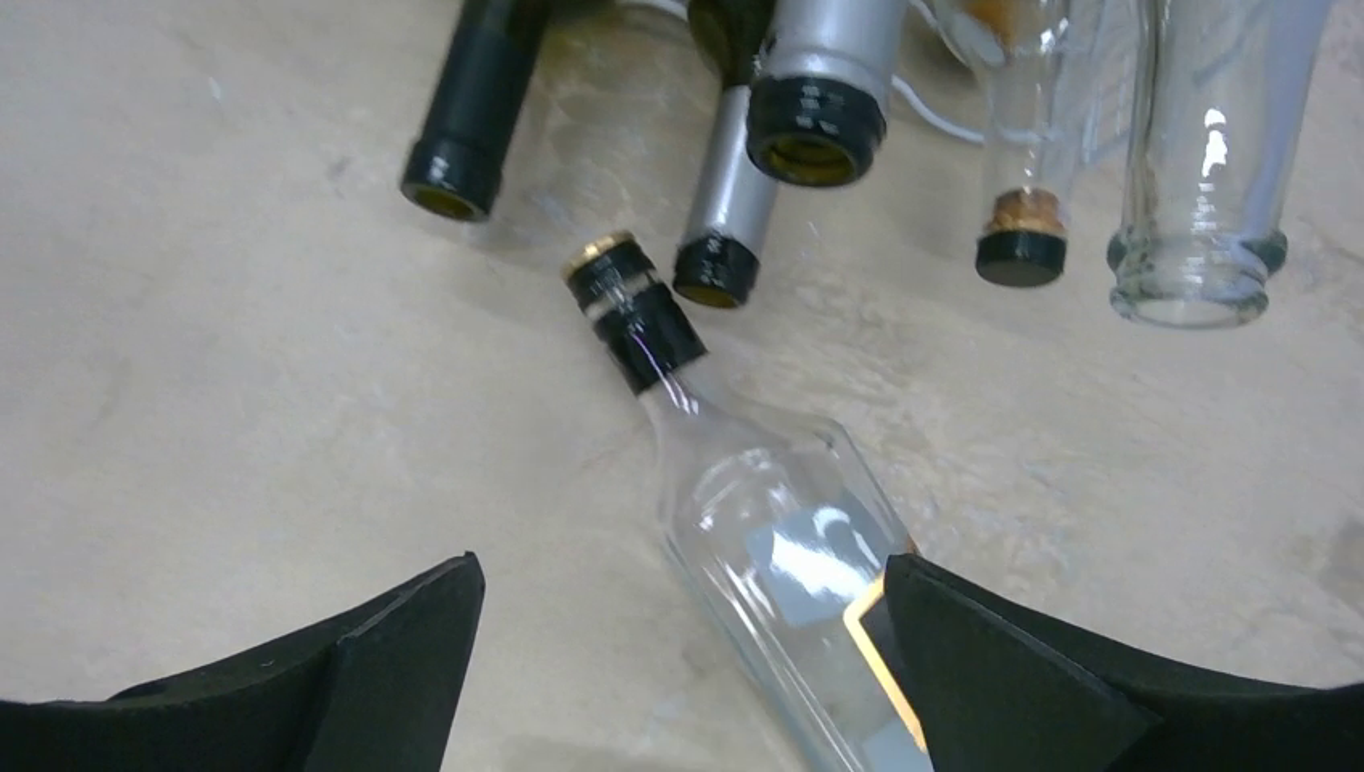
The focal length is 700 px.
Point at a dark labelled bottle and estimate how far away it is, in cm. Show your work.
Location: (821, 89)
Edge pixels: (759, 77), (888, 99)
Size in the image = √((888 - 759)² + (99 - 77)²) = 131 px
True size ≈ 2.6 cm
Distance from the camera = focal length · true size / size in the image = 700 · 2.6 / 131 = 13.9 cm
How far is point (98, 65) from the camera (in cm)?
25.3
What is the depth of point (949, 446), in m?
0.285
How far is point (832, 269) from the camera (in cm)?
28.7
